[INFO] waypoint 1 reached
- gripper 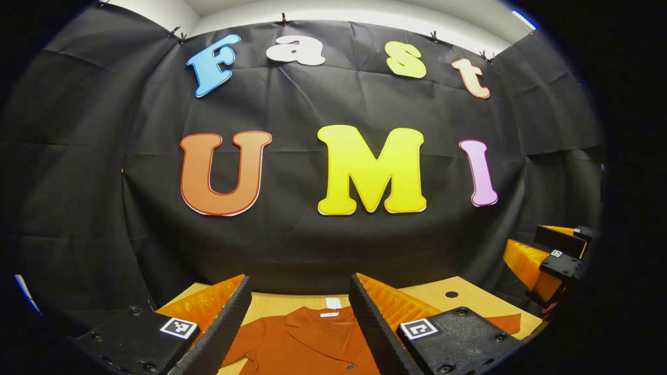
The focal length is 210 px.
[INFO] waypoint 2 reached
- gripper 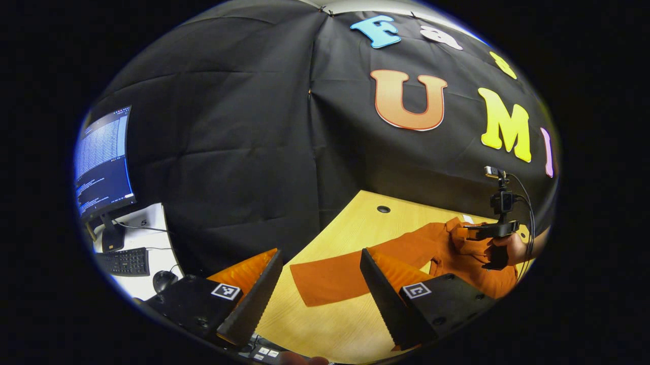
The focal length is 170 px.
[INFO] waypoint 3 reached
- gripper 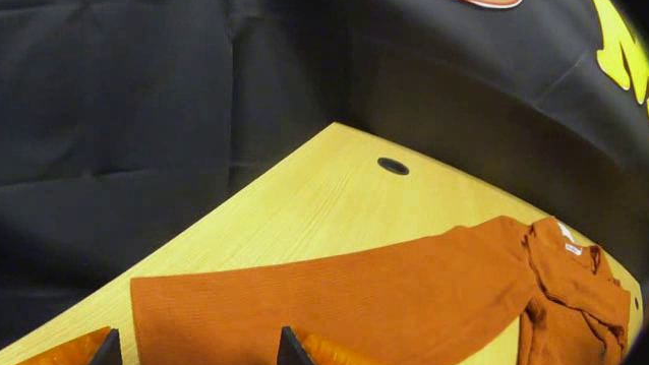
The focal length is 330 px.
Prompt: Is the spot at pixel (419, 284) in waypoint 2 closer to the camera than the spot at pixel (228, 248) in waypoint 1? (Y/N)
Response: Y

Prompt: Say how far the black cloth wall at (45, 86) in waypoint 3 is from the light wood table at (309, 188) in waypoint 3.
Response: 0.448 m

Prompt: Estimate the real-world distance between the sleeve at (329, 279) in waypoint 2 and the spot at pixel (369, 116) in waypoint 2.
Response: 0.630 m

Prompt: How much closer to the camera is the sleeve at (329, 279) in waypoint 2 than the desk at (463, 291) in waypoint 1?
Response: 0.301 m

